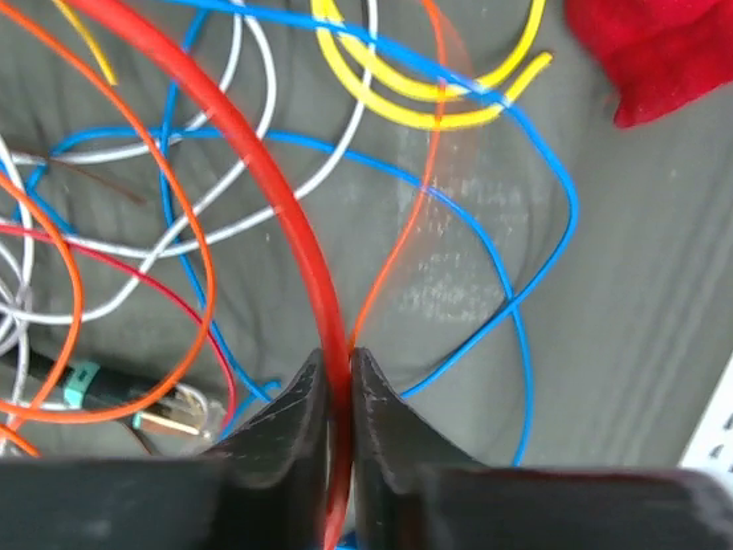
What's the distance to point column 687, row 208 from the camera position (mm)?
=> Looks like 163 mm.
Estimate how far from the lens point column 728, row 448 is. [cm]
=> 18.2 cm, roughly.
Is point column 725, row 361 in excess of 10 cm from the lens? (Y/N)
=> Y
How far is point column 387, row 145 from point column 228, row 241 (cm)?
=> About 5.3 cm, straight-line.
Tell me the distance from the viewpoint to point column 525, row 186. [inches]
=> Somewhere near 6.1 in.
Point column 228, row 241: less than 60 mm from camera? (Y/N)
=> N
